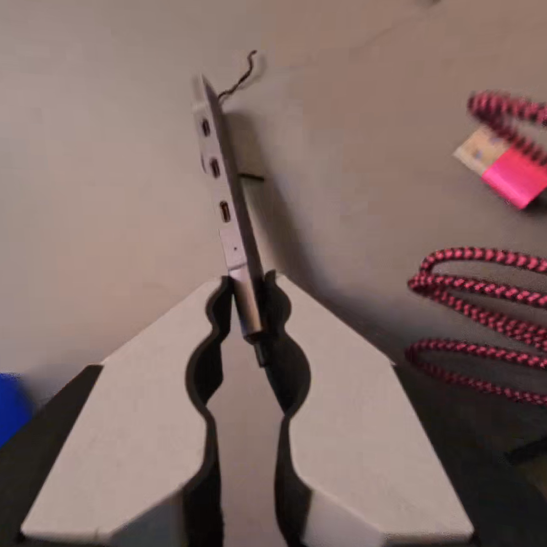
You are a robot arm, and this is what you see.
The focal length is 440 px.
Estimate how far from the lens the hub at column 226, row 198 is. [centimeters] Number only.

14.6

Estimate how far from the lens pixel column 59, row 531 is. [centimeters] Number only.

5.8

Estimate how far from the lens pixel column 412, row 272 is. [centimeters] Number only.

15.4

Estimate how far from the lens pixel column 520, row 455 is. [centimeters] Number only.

13.1

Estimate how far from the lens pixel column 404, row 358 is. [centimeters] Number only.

15.1

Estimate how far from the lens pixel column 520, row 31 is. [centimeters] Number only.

15.1

